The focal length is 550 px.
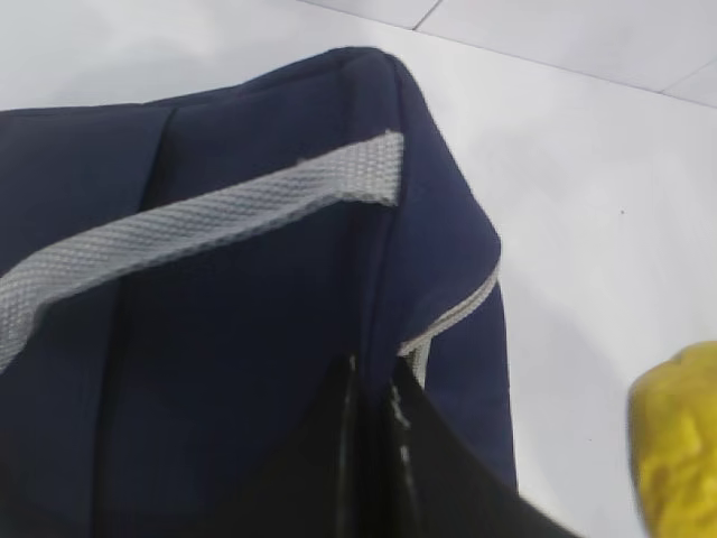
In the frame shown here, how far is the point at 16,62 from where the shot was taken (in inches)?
12.33

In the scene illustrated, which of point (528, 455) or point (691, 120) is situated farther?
point (691, 120)

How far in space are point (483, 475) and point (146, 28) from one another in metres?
0.374

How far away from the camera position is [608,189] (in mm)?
591

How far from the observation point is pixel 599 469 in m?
0.445

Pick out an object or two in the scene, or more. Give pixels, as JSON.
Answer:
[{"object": "grey handle strap", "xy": [191, 231]}]

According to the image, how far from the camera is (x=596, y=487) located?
0.437m

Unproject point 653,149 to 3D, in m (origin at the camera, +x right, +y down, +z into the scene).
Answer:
(0.355, -0.122, 0.670)

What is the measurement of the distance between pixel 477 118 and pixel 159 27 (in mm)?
286

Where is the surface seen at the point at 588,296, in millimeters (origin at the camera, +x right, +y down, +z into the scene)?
(214, 42, 515)

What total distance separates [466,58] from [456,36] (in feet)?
0.076

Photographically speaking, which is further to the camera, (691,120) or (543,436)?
(691,120)

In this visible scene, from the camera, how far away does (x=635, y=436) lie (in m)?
0.467

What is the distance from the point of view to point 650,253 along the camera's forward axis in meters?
0.591

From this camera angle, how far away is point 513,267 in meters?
0.475

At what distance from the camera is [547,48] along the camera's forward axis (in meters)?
0.578

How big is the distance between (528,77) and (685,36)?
0.185 m

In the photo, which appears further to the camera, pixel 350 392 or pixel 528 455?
pixel 528 455
